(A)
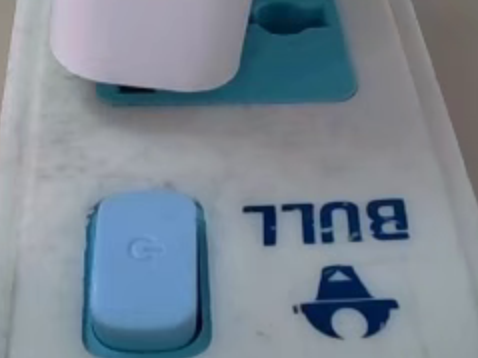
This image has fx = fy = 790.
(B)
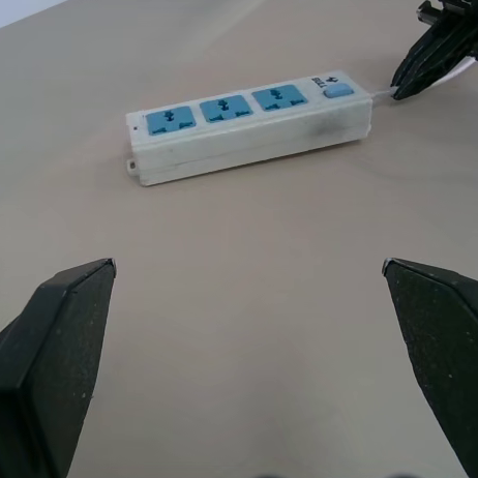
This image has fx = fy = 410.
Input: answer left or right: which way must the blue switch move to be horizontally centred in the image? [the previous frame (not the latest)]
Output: right
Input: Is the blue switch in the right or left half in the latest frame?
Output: right
